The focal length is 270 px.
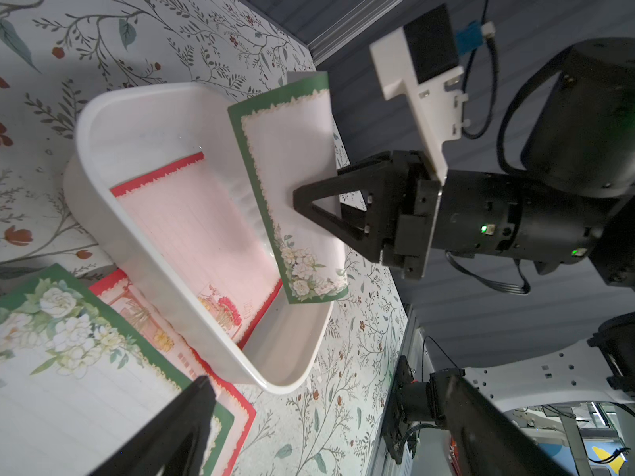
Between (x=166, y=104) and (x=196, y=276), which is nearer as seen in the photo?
(x=166, y=104)

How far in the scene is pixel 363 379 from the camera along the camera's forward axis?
0.447 m

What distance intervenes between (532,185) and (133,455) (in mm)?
219

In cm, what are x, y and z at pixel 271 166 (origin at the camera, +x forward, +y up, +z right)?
(19.3, 4.8, -3.3)

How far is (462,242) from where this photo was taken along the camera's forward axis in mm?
171

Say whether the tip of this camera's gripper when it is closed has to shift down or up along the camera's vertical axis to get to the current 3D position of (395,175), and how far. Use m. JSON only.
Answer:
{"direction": "up", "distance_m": 0.087}

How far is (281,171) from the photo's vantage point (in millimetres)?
192

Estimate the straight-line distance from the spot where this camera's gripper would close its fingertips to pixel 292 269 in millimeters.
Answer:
130

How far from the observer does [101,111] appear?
0.534 ft

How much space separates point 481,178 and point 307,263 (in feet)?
0.447

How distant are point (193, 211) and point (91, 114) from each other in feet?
0.387

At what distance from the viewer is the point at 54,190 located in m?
0.186

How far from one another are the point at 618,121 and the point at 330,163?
0.148 meters

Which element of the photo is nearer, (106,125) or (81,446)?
(81,446)

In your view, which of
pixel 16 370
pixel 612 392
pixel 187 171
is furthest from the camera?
pixel 612 392

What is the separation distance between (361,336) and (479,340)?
1.566ft

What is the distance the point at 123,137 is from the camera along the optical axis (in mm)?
225

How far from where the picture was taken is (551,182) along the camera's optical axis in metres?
0.146

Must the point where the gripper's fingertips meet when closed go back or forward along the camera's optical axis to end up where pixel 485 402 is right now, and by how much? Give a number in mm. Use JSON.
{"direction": "back", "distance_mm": 19}

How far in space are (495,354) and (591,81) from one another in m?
0.814

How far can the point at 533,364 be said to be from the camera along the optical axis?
1.296 ft

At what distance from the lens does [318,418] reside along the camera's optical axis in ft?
1.092

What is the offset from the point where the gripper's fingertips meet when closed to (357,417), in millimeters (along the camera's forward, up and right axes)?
(307, -204, 57)

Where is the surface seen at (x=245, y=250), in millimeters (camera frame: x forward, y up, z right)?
(304, -13, -80)

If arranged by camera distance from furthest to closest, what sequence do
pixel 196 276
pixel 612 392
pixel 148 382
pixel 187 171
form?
pixel 612 392 → pixel 187 171 → pixel 196 276 → pixel 148 382

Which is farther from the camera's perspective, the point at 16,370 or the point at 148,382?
the point at 148,382

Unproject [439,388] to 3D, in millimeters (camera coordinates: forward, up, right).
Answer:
(477, -257, 224)
